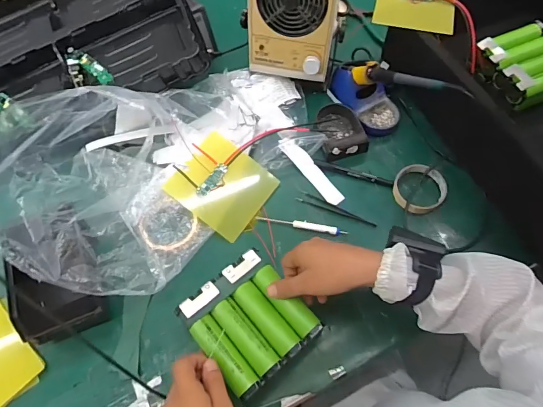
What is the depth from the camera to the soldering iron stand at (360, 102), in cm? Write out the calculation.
Edge pixels: (347, 62), (381, 136)
Actual size parallel to the image plane ≈ 14.4 cm
Size in the image = √((381 - 347)² + (136 - 62)²) = 81 px
Focal length ≈ 390 px
Depth = focal length · actual size / size in the image = 390 · 14.4 / 81 = 69.3 cm
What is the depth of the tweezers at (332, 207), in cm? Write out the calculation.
Edge pixels: (297, 197), (376, 225)
Actual size parallel to the image plane ≈ 13.7 cm
Size in the image = √((376 - 297)² + (225 - 197)²) = 84 px
Depth = focal length · actual size / size in the image = 390 · 13.7 / 84 = 63.6 cm
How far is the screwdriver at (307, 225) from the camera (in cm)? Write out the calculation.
Edge pixels: (255, 217), (347, 233)
Actual size parallel to the image plane ≈ 15.0 cm
Size in the image = √((347 - 255)² + (233 - 217)²) = 93 px
Depth = focal length · actual size / size in the image = 390 · 15.0 / 93 = 62.9 cm
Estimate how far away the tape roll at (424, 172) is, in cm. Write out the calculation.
Edge pixels: (392, 189), (447, 189)
Actual size parallel to the image plane ≈ 9.2 cm
Size in the image = 447 - 392 = 55 px
Depth = focal length · actual size / size in the image = 390 · 9.2 / 55 = 65.2 cm
